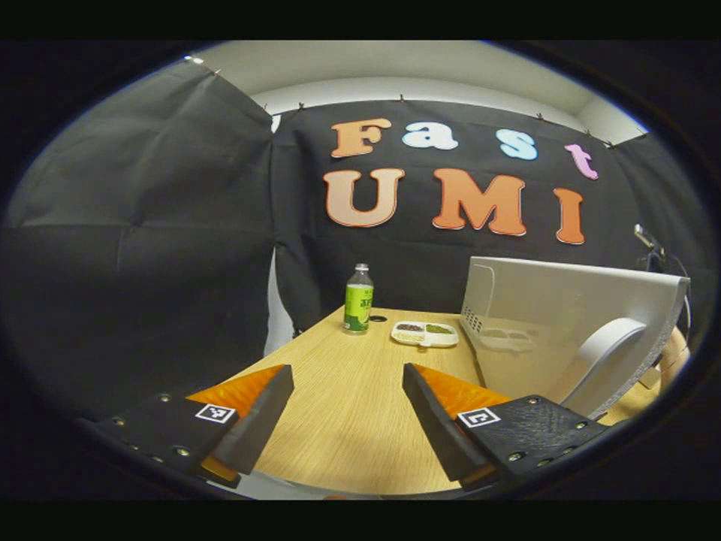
Measured from the camera, is the worktop at (346, 421) farther than the point at (476, 240)?
Answer:
No.
Estimate the distance between the camera and the point at (473, 374). Answer in a sentence.
Answer:
The estimated depth of the point at (473, 374) from the camera is 392 mm.
The point at (473, 374) is how far from the worktop at (346, 421)? Answer in a sentence.
Answer:
Measured point to point, the worktop at (346, 421) and the point at (473, 374) are 275 mm apart.
